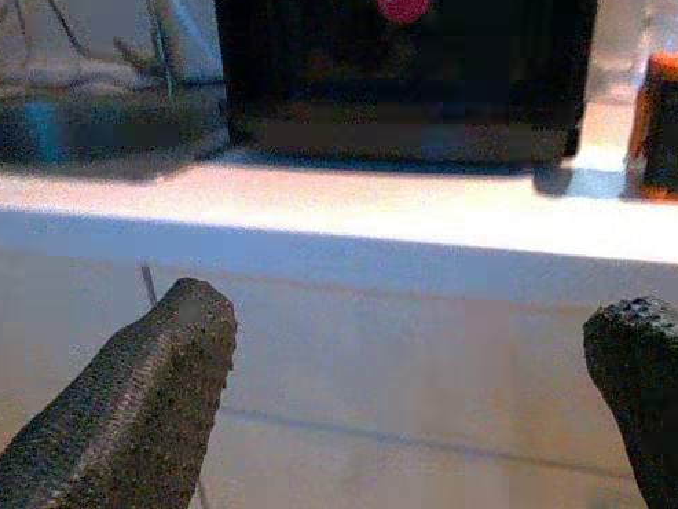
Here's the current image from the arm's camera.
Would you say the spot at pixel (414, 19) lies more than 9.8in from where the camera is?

Yes.

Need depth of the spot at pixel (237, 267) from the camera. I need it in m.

0.360m.

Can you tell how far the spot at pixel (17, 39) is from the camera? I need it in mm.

923mm.

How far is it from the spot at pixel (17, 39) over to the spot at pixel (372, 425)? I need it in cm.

88.4cm.

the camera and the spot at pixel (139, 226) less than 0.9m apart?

Yes.

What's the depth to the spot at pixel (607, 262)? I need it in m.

0.281m.

